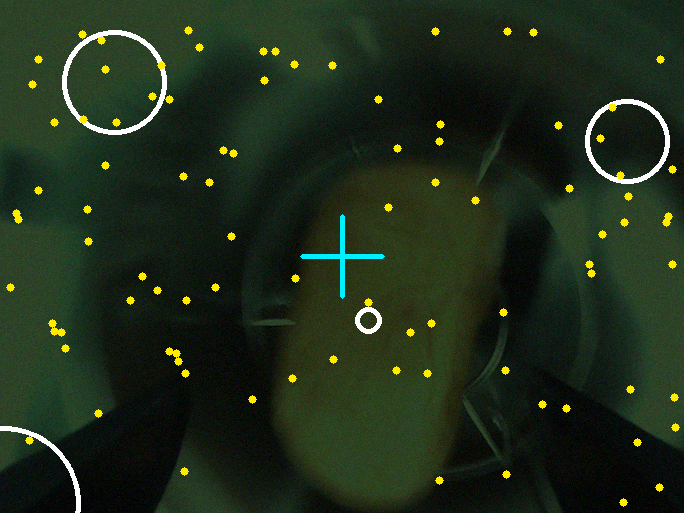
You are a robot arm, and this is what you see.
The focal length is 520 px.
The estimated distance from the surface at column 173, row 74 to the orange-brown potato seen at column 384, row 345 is 12.0 cm.
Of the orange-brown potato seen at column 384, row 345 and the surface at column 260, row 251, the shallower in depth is the orange-brown potato seen at column 384, row 345.
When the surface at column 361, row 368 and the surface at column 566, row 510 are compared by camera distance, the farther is the surface at column 361, row 368.
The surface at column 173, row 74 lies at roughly 18.4 cm from the camera.
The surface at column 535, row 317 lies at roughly 20.3 cm from the camera.
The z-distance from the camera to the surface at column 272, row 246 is 20.6 cm.
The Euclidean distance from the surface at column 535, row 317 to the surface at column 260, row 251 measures 11.1 cm.
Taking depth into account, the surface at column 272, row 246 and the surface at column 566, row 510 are 13.8 cm apart.
